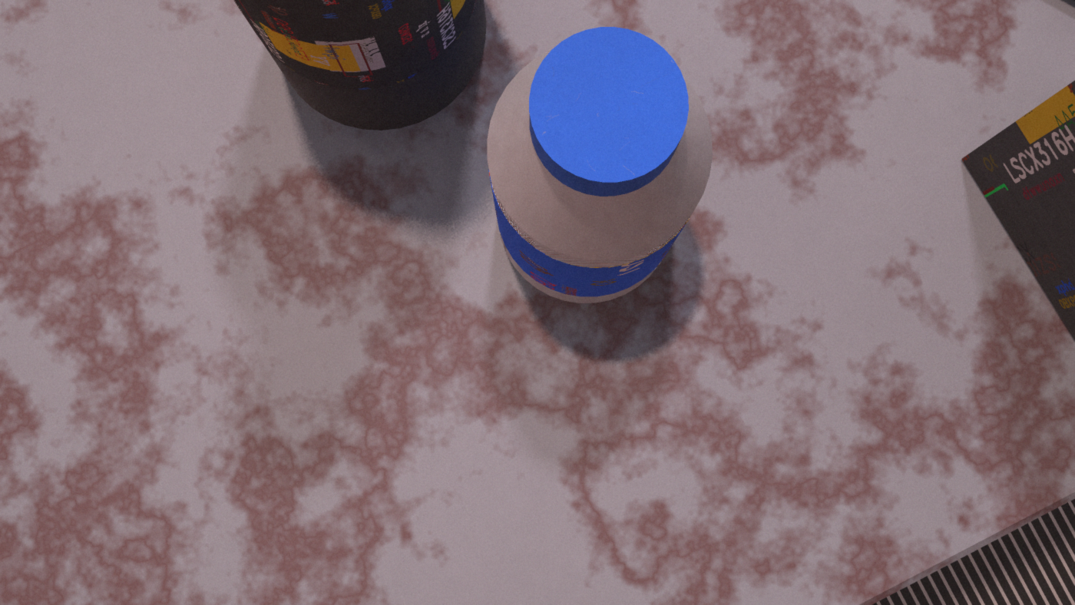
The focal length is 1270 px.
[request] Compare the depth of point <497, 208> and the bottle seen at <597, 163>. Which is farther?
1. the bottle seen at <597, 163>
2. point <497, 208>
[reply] 2
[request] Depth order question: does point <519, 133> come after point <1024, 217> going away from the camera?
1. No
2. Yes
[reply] 1
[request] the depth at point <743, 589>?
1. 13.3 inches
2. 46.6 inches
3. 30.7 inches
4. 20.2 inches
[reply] 1
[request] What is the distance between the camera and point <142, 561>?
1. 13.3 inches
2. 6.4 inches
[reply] 1
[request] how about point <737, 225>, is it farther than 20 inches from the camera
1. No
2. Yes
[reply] 1
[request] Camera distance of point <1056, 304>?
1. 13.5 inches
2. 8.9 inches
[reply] 1
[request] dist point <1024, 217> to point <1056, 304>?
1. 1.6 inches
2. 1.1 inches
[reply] 2
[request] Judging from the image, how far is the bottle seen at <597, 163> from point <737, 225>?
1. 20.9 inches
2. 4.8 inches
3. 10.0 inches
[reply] 2
